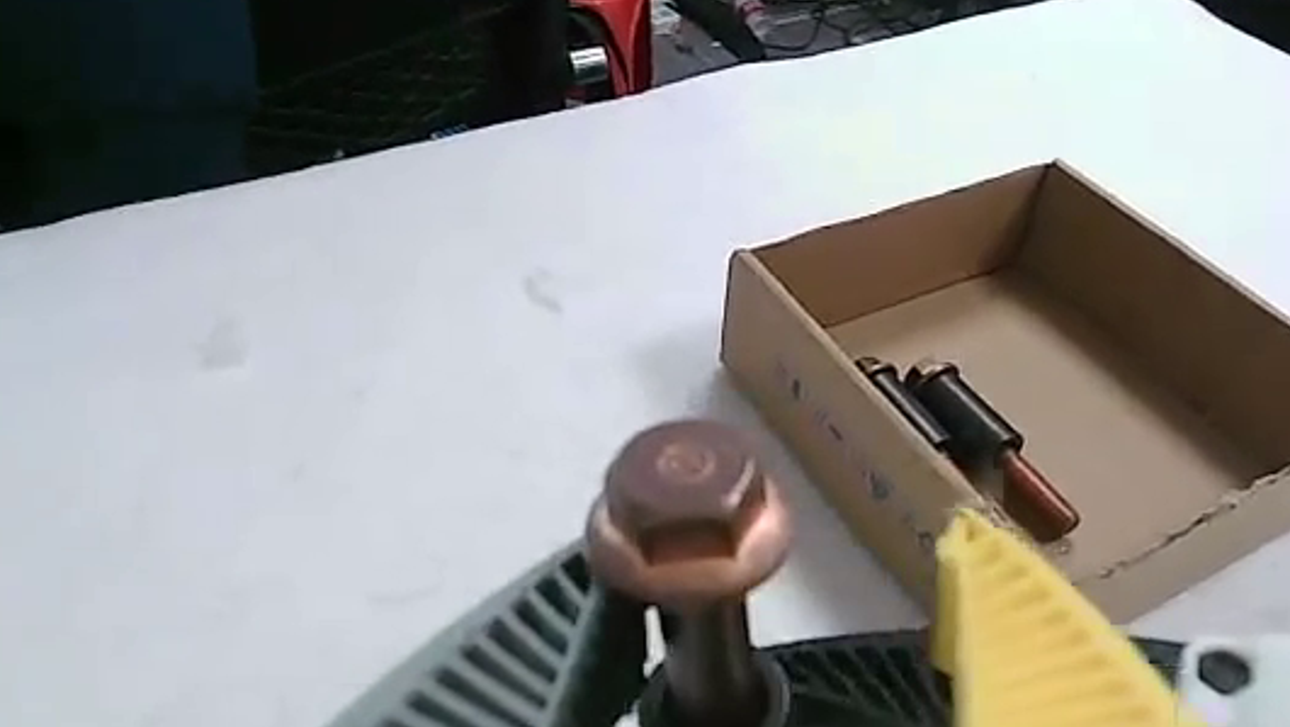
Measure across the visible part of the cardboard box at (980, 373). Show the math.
Real span ≈ 17.2 cm
Endpoints: (789, 239), (1241, 556)
Span in the image = √((1241 − 789)² + (556 − 239)²) = 552 px
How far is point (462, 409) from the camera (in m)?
0.373
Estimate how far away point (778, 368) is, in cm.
35.7
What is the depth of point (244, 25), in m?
0.498
